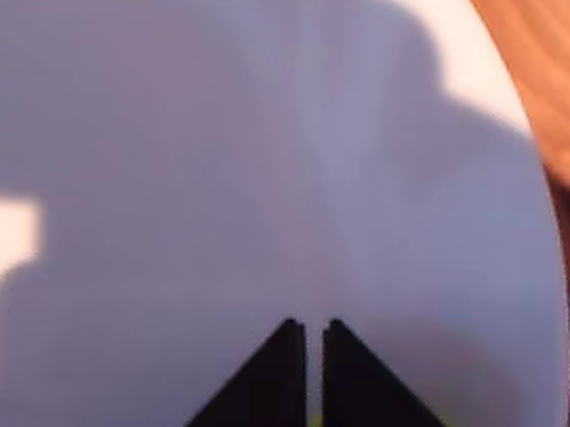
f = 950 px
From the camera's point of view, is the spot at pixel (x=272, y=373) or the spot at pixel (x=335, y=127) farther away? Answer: spot at pixel (x=335, y=127)
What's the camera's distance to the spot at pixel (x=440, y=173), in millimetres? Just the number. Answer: 154
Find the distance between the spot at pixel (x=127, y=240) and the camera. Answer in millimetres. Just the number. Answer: 160
